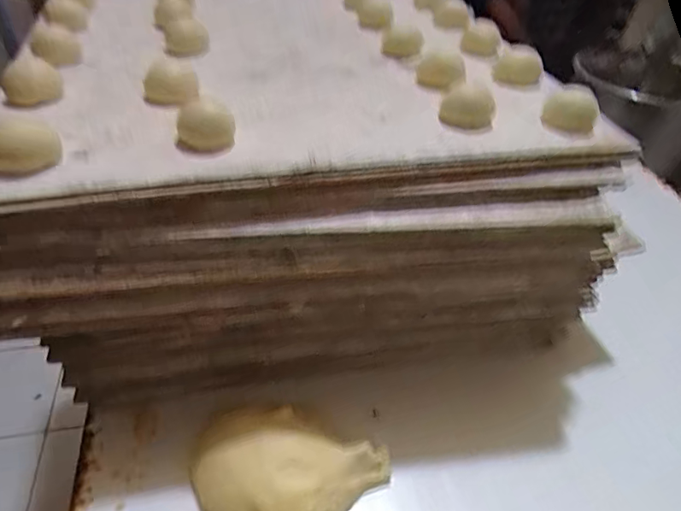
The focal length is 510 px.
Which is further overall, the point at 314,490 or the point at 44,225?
the point at 314,490

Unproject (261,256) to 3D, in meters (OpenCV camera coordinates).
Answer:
(-0.066, 0.001, 0.418)

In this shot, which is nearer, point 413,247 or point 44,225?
point 44,225

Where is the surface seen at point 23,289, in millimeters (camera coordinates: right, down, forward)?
(-248, 26, 395)

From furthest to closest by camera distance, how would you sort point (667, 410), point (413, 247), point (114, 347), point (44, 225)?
1. point (667, 410)
2. point (114, 347)
3. point (413, 247)
4. point (44, 225)

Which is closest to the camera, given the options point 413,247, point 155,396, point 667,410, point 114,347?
point 413,247

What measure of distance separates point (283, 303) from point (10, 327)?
0.216 meters

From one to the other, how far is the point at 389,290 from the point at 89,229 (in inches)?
9.94

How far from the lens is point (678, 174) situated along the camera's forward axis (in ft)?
6.999

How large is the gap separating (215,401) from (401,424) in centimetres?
26.2

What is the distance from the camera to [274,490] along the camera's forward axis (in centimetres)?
45.7

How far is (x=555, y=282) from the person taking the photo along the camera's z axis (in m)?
0.493

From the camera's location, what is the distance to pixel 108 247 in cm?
39.6

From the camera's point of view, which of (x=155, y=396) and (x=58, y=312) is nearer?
(x=58, y=312)

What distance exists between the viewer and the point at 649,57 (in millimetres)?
2010

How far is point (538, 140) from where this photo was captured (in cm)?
49.0

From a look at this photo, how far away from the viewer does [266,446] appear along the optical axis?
47.0 cm

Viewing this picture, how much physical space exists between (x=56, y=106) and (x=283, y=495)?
416 mm

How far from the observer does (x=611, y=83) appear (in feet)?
7.046

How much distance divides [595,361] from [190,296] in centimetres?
52.1

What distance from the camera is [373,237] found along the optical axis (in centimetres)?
42.8

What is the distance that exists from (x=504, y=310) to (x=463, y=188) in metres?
0.190

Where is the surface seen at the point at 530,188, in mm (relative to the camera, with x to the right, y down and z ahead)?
(171, -61, 456)
